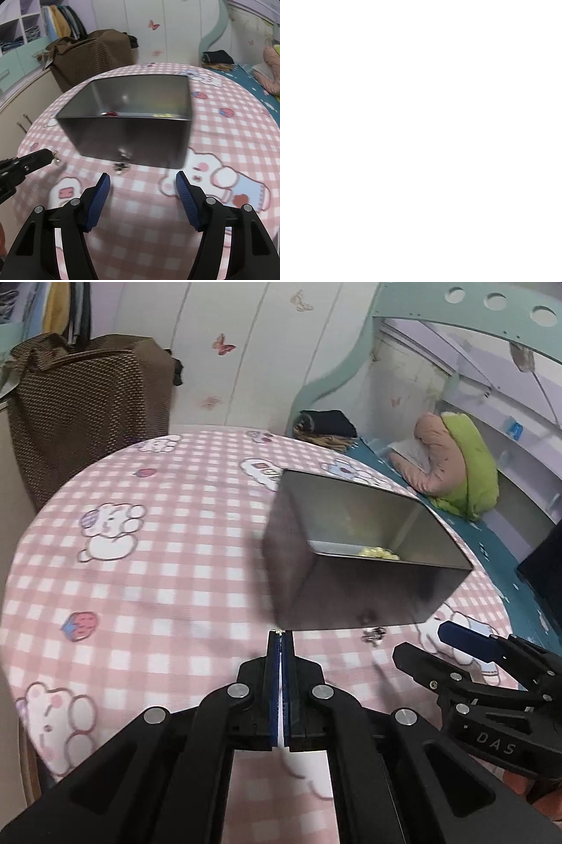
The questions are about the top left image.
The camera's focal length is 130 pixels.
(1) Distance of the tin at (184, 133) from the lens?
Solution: about 101 millimetres
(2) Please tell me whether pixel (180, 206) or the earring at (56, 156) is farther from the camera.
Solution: the earring at (56, 156)
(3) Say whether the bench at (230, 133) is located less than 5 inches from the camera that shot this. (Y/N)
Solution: N
